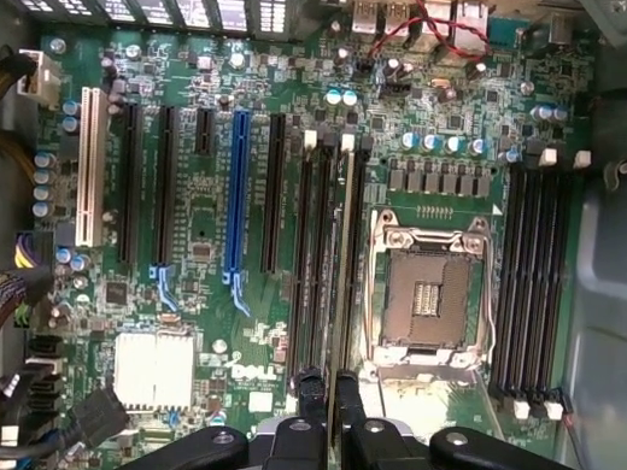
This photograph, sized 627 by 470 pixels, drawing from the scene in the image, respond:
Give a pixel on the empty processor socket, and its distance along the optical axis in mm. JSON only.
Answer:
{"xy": [431, 289], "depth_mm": 287}

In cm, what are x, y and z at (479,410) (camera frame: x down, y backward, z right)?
(10.9, -29.3, 10.2)

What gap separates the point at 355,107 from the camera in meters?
0.28

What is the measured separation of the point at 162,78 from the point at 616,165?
0.26m

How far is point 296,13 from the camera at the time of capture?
24.1 cm

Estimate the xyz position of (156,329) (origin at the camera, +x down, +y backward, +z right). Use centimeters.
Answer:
(5.6, -27.3, -9.3)

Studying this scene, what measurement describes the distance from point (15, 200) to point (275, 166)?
145 mm

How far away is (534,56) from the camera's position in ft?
0.94

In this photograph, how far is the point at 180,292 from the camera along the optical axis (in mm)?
274

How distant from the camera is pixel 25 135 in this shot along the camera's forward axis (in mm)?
259

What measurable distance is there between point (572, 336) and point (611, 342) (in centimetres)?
3.0

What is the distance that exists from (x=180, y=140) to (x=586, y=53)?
0.807 ft

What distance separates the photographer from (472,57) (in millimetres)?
279

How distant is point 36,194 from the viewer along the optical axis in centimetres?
25.4

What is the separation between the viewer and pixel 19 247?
233mm

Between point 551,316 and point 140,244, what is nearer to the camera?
point 140,244

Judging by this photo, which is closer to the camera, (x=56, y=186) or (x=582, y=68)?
(x=56, y=186)

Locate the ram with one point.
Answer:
(345, 251)
